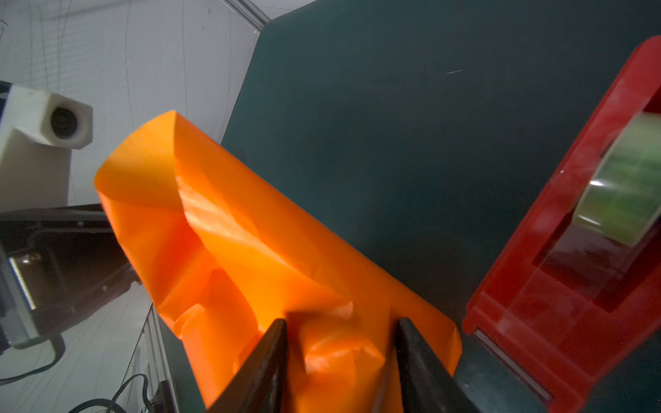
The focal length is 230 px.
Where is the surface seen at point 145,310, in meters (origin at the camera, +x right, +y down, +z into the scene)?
(-0.487, 0.260, 0.576)

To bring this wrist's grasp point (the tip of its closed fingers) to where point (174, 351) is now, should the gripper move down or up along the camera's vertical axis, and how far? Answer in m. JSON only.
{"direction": "down", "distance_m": 0.230}

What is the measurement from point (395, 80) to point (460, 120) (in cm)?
9.6

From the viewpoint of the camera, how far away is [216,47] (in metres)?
0.547

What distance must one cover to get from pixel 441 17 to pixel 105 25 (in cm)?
58.0

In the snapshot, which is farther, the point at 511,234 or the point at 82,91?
the point at 82,91

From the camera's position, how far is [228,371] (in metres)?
0.108

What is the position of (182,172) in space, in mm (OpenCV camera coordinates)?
(-59, -9, 87)

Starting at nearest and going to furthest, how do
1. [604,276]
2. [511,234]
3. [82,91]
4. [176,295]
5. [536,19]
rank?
[604,276], [176,295], [511,234], [536,19], [82,91]

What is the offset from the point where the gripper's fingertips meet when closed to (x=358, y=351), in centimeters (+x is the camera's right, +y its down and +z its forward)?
(0.7, -0.4, -1.9)

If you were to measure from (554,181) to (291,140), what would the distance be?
326mm

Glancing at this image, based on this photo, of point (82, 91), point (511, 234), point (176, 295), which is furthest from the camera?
point (82, 91)

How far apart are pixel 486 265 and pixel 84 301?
0.244m

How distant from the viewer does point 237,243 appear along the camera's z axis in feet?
0.283

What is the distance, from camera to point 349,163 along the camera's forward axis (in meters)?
0.279

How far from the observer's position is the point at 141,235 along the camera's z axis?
4.74 inches

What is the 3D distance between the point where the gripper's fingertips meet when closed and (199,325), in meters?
0.080

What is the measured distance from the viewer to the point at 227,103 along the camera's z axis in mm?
588

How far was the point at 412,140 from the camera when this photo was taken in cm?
23.2

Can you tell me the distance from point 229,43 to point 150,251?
60.7 cm

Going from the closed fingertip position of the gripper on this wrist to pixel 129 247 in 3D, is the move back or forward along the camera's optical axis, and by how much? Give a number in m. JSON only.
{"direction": "forward", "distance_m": 0.023}

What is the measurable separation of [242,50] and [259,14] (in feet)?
0.294

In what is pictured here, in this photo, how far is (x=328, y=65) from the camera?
356 millimetres

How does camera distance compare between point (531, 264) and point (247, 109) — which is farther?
point (247, 109)

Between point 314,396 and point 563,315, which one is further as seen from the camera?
point 563,315

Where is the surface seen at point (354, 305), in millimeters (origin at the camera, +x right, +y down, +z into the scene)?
(5, 36, 83)

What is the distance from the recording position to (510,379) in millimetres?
146
